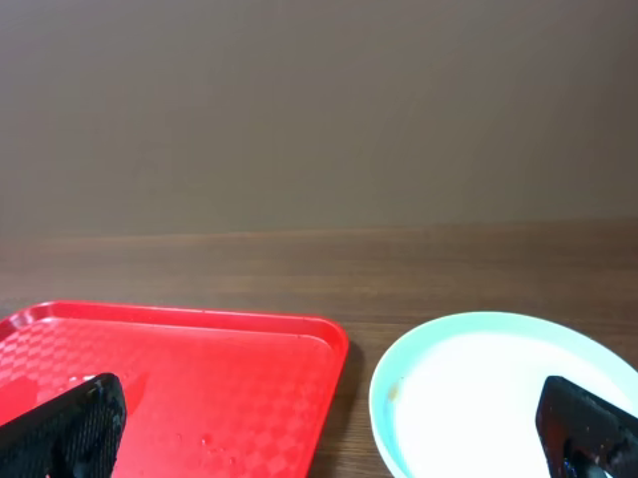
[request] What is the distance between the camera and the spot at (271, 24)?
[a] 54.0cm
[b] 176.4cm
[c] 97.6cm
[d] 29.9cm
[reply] a
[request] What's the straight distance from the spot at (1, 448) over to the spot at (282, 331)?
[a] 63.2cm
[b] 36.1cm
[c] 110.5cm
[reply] b
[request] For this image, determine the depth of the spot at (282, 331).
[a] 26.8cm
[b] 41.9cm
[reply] b
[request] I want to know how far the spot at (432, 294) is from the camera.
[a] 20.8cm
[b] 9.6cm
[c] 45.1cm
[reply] c
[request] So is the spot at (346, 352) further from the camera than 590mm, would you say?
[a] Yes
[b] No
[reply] b
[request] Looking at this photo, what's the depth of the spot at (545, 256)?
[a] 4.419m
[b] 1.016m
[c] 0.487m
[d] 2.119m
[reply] c
